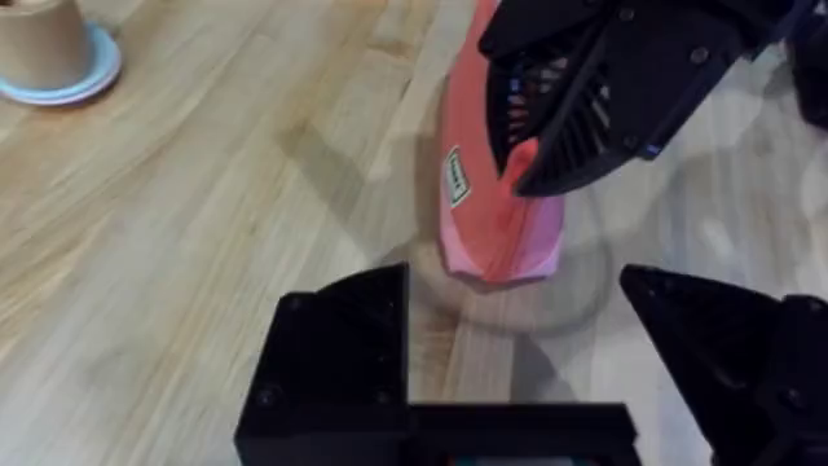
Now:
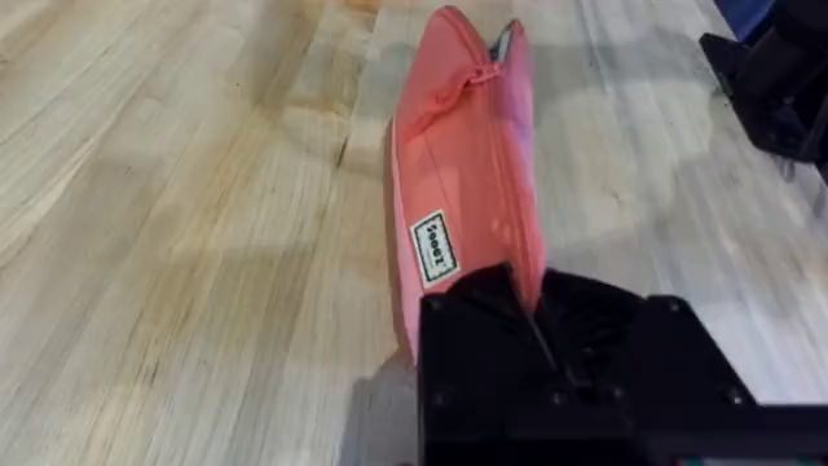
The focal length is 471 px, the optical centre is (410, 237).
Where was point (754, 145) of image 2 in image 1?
[804, 120]
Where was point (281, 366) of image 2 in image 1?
[339, 236]
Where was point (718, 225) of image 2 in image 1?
[736, 186]
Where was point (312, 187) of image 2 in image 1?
[377, 114]
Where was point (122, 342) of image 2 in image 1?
[236, 203]
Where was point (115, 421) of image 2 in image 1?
[230, 250]
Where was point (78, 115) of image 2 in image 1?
[213, 44]
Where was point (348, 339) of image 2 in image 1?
[389, 226]
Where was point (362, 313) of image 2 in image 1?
[402, 210]
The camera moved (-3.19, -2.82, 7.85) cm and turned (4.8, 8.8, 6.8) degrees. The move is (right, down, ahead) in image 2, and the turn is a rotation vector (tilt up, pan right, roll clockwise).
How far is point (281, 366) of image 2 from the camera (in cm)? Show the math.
In image 1: (339, 236)
Lens distortion: small
Corrected for the turn = (339, 236) rotated by (-4.8, -8.8, -6.8) degrees = (265, 289)
Parallax in y = 289 - 366 = -77 px
Pixels from centre = 289 - 237 = 52 px
Depth = (focal length * move down - pixels from centre * move ahead) / parallax = (471 * (-2.82) - 52 * 7.85) / (-77) = (-1328.22 - 408.2) / (-77) = -1736.42 / (-77) = 22.6 cm
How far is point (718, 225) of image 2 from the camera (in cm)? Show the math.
In image 1: (736, 186)
Lens distortion: small
Corrected for the turn = (736, 186) rotated by (-4.8, -8.8, -6.8) degrees = (632, 198)
Parallax in x = 632 - 718 = -86 px
Pixels from centre = 632 - 410 = 222 px
Depth = (focal length * move right - pixels from centre * move ahead) / parallax = (471 * (-3.19) - 222 * 7.85) / (-86) = (-1502.49 - 1742.7) / (-86) = -3245.19 / (-86) = 37.7 cm
